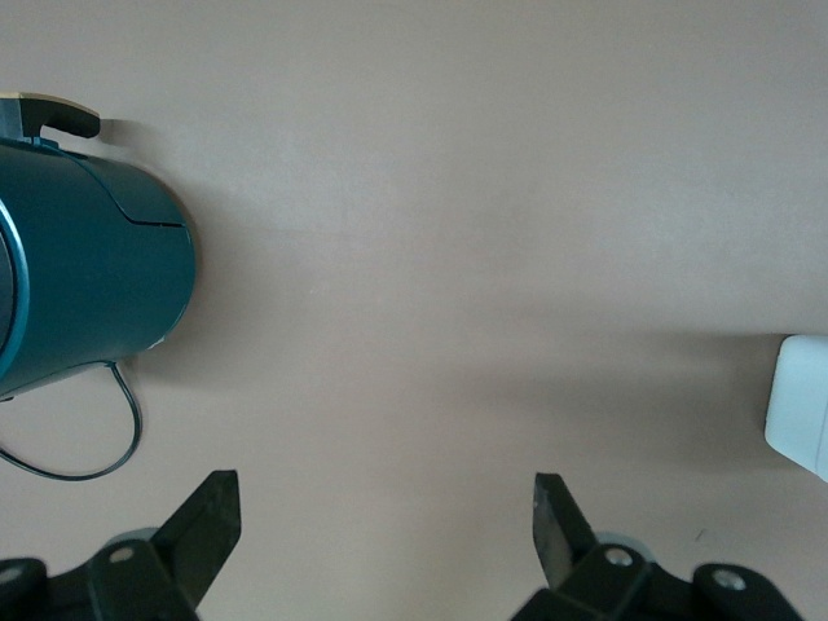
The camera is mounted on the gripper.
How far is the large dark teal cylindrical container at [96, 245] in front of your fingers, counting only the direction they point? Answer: Around 25.8 cm to go.
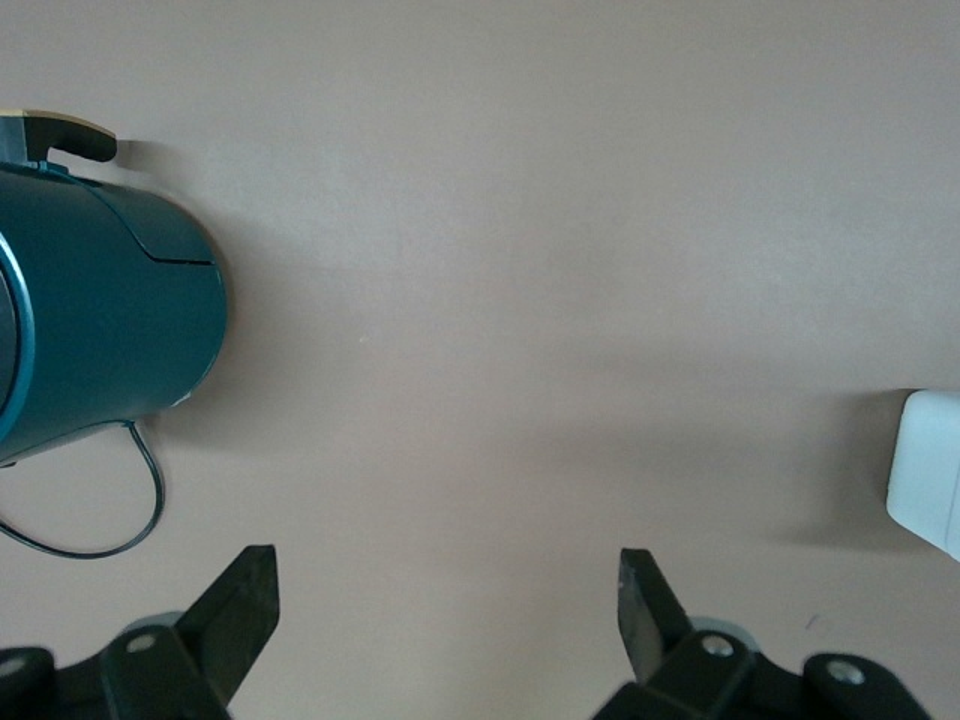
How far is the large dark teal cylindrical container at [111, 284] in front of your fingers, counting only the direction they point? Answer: Around 25.9 cm to go.
